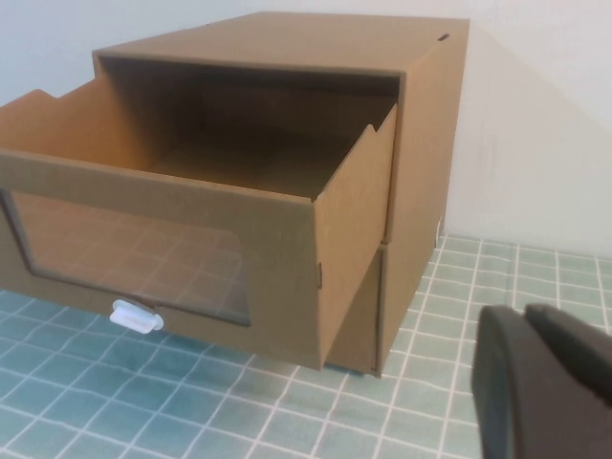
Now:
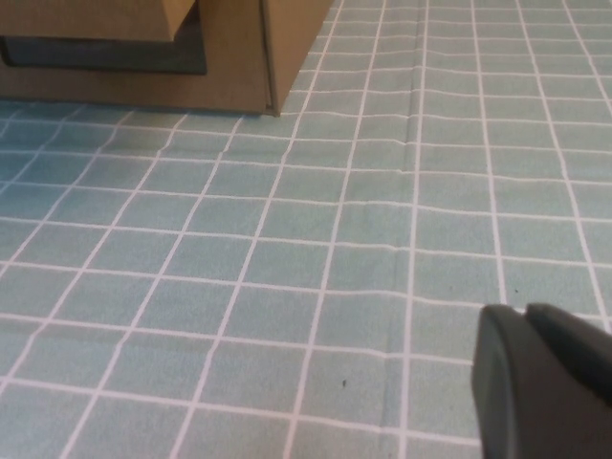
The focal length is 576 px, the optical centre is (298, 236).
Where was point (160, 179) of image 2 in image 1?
[277, 431]
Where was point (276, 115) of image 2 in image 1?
[378, 376]
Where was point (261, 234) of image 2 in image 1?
out of view
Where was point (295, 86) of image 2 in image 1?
[395, 345]
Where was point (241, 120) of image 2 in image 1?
[347, 377]
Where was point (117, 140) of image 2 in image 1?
[243, 381]
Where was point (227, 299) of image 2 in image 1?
out of view
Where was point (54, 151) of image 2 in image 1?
[193, 385]
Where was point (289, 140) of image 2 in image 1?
[388, 407]
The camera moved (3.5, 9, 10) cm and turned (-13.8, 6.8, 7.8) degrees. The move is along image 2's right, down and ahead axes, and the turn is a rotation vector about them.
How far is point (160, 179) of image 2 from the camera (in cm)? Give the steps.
Match in image 1: (277, 431)
Lens distortion: small
Corrected for the turn = (277, 431) rotated by (13.8, -6.8, -7.8) degrees = (227, 292)
Parallax in y = 292 - 179 = 113 px
Pixels from centre = 292 - 236 = 56 px
Depth = (focal length * move down - pixels from centre * move ahead) / parallax = (576 * 9 - 56 * 10) / 113 = (5184 - 560) / 113 = 4624 / 113 = 40.9 cm
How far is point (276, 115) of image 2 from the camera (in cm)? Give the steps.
Match in image 1: (378, 376)
Lens distortion: small
Corrected for the turn = (378, 376) rotated by (13.8, -6.8, -7.8) degrees = (316, 227)
Parallax in y = 227 - 115 = 112 px
Pixels from centre = 227 - 236 = -9 px
Depth = (focal length * move down - pixels from centre * move ahead) / parallax = (576 * 9 - (-9) * 10) / 112 = (5184 - (-90)) / 112 = 5274 / 112 = 47.1 cm
